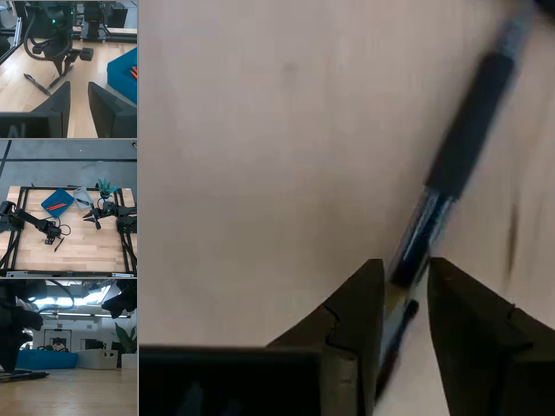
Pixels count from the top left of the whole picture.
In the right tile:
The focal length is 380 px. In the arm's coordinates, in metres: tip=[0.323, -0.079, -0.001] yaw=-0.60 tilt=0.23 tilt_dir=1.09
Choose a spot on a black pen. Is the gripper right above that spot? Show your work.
Black pen: pixel (450, 173)
Going straight down, the gripper lands at: (404, 273)
Gap right in the image ≈ 0.013 m
Gap up in the image ≈ 0.029 m
Image right, in the arm's axes = (cos(yaw), sin(yaw)) = (cos(-0.60), sin(-0.60)) = (0.825, -0.565)
Image up, in the arm's axes = (-sin(yaw), cos(yaw)) = (0.565, 0.825)
Move = gap right × image right + gap up × image up = 0.013 × (0.825, -0.565) + 0.029 × (0.565, 0.825) = (0.027, 0.017) m
New position = tip + move = (0.323, -0.079) + (0.027, 0.017) = (0.350, -0.062) m
Length of the move = √(0.027² + 0.017²) = 0.032 m
Lined up (within 0.02 m)? 0.032 ≥ 0.02, so no
